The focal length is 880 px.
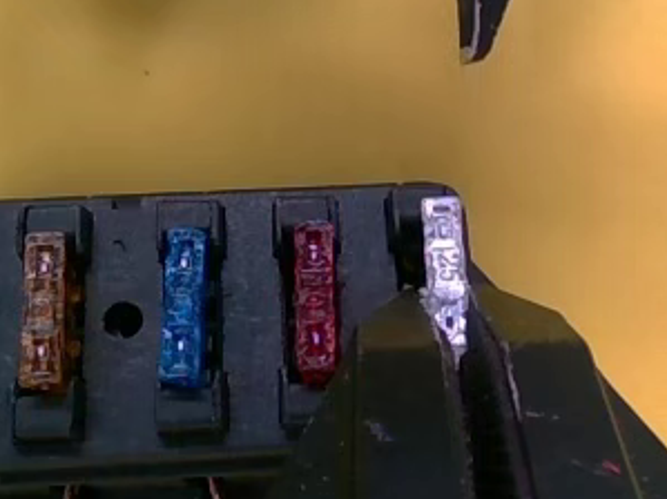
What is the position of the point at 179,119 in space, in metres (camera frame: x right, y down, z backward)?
(-0.025, -0.022, -0.146)

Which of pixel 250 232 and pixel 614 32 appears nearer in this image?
pixel 250 232

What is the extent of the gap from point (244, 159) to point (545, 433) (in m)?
0.087

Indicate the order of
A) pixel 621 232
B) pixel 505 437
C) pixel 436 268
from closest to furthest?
1. pixel 505 437
2. pixel 436 268
3. pixel 621 232

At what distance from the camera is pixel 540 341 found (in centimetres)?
8.1

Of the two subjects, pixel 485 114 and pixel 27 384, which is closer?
pixel 27 384

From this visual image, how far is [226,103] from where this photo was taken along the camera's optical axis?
147 millimetres

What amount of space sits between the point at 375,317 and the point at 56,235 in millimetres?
41

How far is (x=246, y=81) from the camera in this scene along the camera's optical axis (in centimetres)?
14.9

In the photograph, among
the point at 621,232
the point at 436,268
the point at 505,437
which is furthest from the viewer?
the point at 621,232

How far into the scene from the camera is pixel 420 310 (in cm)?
9.0

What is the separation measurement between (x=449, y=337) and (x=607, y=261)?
0.056 m

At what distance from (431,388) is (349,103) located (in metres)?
0.084

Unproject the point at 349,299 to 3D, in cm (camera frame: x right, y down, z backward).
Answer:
(0.2, 0.6, -10.7)

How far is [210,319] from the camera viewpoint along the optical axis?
0.344 ft

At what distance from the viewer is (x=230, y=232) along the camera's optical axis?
0.111 m

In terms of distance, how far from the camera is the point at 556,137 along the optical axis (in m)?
0.145

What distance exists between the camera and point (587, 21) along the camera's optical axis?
0.496ft

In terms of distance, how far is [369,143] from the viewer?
14.5 cm

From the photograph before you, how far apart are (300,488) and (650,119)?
0.105 metres

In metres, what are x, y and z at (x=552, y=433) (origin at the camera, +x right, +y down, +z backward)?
(0.017, 0.015, -0.069)

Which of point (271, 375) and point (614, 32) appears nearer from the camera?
point (271, 375)
